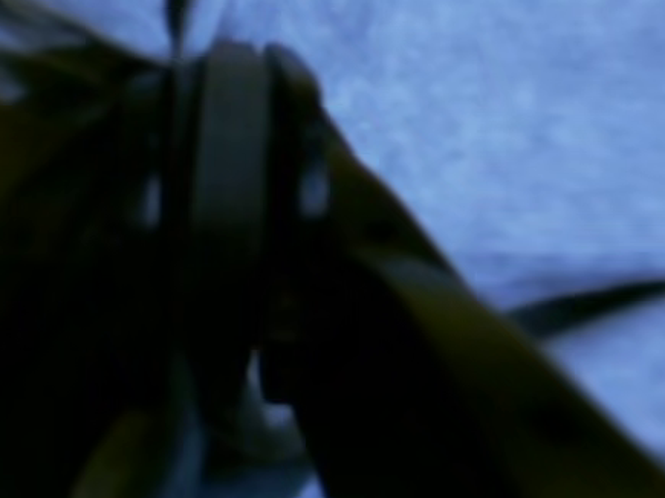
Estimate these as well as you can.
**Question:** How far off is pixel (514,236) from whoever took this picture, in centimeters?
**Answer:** roughly 16.6 centimeters

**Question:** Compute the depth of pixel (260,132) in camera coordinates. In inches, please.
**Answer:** roughly 4.1 inches

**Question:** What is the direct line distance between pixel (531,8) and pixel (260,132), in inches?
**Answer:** roughly 3.7 inches

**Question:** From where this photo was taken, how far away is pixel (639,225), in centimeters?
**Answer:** roughly 18.2 centimeters

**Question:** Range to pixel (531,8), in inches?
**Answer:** roughly 6.9 inches

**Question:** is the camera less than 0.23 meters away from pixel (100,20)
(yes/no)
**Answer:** yes

